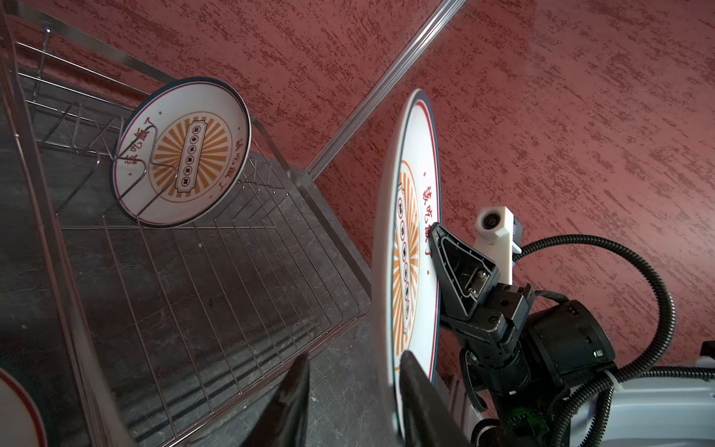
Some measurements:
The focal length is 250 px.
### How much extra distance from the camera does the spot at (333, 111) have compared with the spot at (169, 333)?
around 510 millimeters

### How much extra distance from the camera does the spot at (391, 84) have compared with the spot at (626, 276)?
around 255 millimeters

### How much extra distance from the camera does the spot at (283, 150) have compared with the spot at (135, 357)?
around 538 millimeters

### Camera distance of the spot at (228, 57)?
around 484 millimeters

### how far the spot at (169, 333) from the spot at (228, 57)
around 467 millimeters

